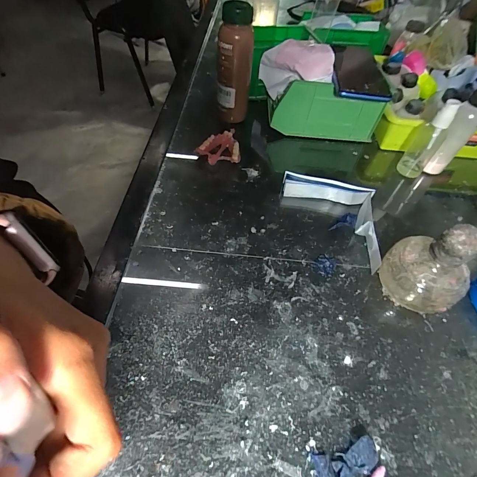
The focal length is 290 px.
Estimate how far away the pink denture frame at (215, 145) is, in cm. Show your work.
Edges: (195, 149), (239, 149)
Physical span ≈ 6.6 cm
Span in the image = 239 - 195 = 44 px
Distance = focal length × physical span / span in the image = 290 × 6.6 / 44 = 43.5 cm
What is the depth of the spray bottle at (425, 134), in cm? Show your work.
Edges: (452, 99), (402, 176)
Physical span ≈ 12.9 cm
Span in the image = √((452 - 402)² + (176 - 99)²) = 92 px
Distance = focal length × physical span / span in the image = 290 × 12.9 / 92 = 40.7 cm
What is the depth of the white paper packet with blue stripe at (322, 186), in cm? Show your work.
Edges: (283, 180), (371, 197)
Physical span ≈ 12.0 cm
Span in the image = √((371 - 283)² + (197 - 180)²) = 90 px
Distance = focal length × physical span / span in the image = 290 × 12.0 / 90 = 38.7 cm
